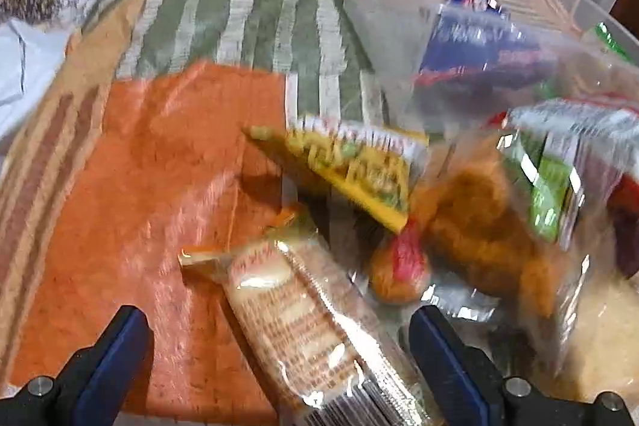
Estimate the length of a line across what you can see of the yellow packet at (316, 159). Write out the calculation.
True size ≈ 5.8 cm
Endpoints: (254, 144), (409, 183)
Size in pixels = √((409 − 254)² + (183 − 144)²) = 160 px
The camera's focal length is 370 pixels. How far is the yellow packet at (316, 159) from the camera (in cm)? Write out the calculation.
Distance = focal length × true size ÷ size in pixels = 370 × 5.8 ÷ 160 = 13.4 cm
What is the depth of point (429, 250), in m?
0.121
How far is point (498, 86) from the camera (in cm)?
15.8
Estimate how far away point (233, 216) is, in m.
0.147
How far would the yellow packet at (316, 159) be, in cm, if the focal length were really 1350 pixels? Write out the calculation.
Distance = focal length × true size ÷ size in pixels = 1350 × 5.8 ÷ 160 = 48.9 cm
